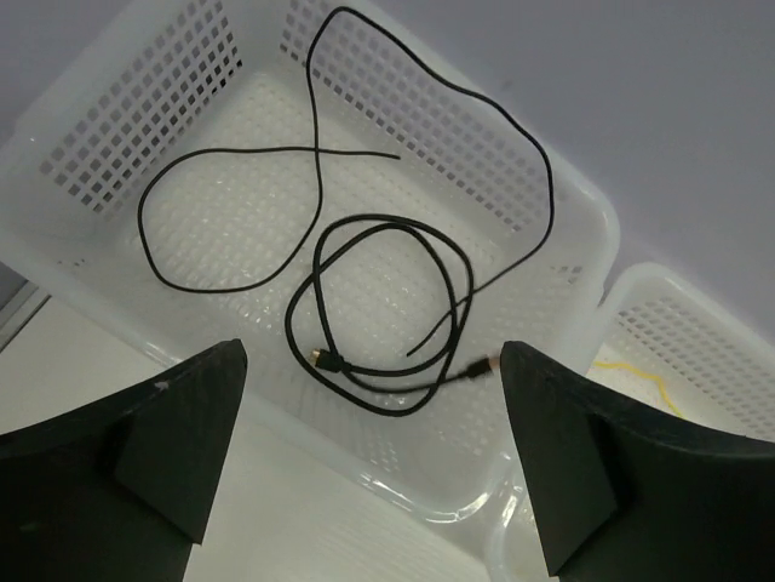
How far must the arm move sideways so the gripper is aligned with the white perforated plastic basket near (187, 75)? Answer in a sentence.
Answer: My estimate is 135 mm to the left.
What's the camera's distance to the white perforated plastic basket near (187, 75)? Answer in a sentence.
Answer: The depth is 327 mm.
